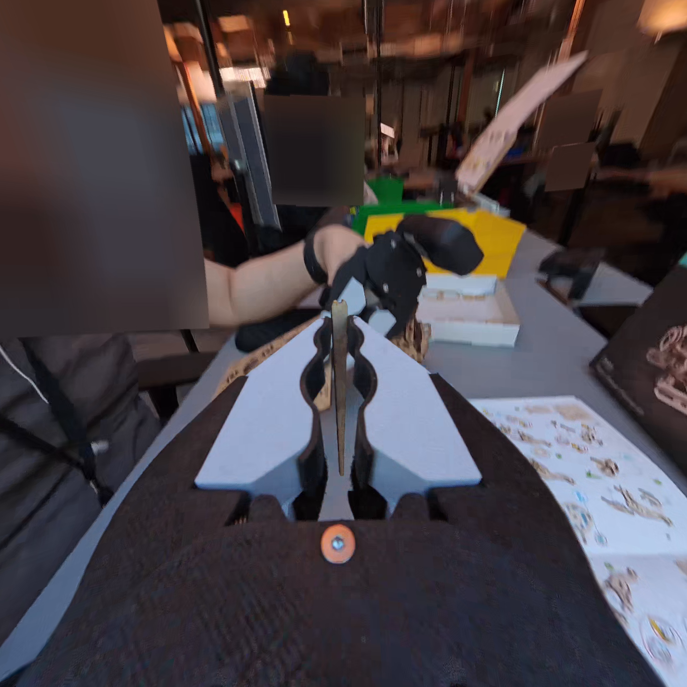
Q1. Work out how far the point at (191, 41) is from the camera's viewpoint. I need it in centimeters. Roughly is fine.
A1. 466 cm or so.

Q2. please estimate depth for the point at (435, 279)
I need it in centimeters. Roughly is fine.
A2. The point at (435, 279) sits about 57 cm away.

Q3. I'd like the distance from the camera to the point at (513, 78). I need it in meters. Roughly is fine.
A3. The point at (513, 78) sits about 4.78 m away.

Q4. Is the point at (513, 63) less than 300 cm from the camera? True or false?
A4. false

